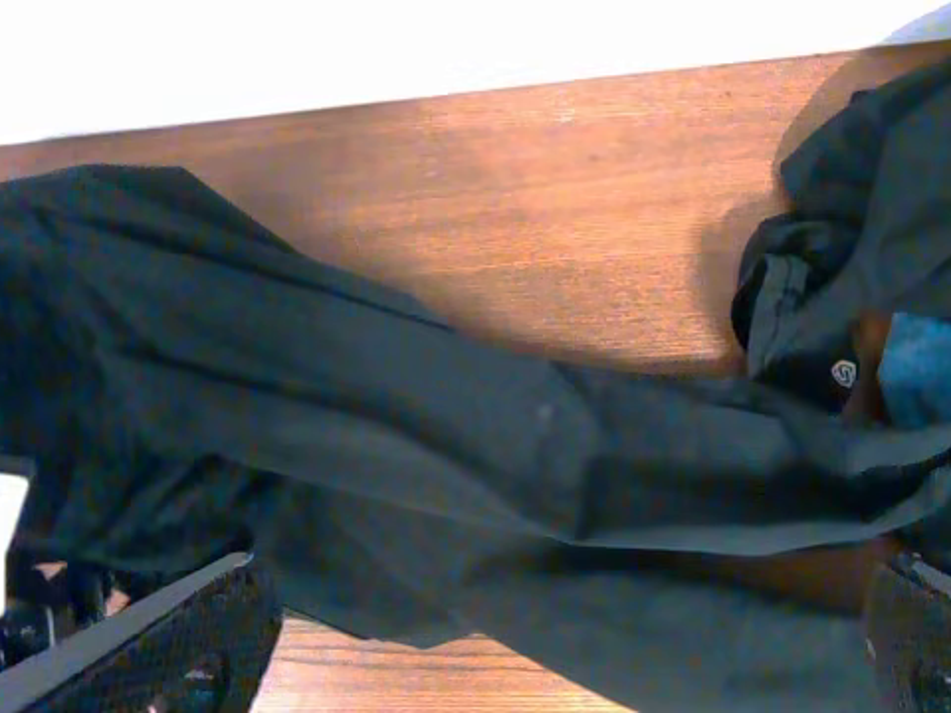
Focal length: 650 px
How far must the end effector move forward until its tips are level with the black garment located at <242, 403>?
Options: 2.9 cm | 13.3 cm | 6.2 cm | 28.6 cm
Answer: 28.6 cm
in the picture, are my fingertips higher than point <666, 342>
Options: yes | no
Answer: no
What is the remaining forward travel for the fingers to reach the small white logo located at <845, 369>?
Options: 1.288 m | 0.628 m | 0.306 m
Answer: 0.306 m
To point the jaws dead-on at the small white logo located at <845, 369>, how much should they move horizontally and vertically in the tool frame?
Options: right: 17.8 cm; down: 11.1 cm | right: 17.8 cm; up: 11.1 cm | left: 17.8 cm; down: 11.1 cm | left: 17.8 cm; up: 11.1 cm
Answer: right: 17.8 cm; down: 11.1 cm
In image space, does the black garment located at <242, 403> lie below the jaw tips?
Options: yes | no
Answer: no
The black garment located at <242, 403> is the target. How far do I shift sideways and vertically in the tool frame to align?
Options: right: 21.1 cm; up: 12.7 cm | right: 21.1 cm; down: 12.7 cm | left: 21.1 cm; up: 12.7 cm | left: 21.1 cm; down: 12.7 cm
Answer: left: 21.1 cm; down: 12.7 cm
